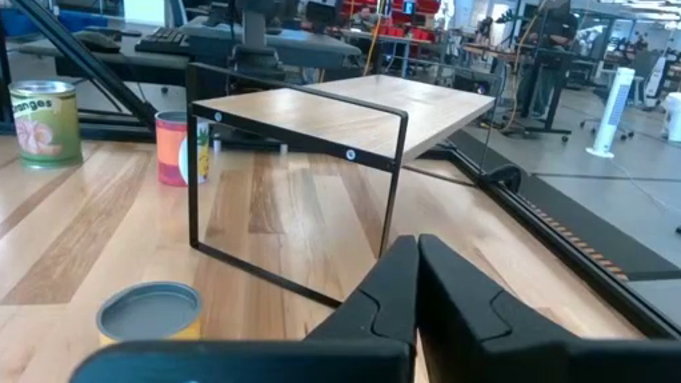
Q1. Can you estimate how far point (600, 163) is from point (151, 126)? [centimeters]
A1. They're about 389.6 cm apart.

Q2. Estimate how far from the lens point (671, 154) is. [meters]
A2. 3.985 m, roughly.

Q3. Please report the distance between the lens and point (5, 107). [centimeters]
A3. About 67.0 cm from the camera.

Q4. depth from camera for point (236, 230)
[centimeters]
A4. Depth: 48.7 cm.

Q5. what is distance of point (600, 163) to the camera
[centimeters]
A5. 362.5 cm.

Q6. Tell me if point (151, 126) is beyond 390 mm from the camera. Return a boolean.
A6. True

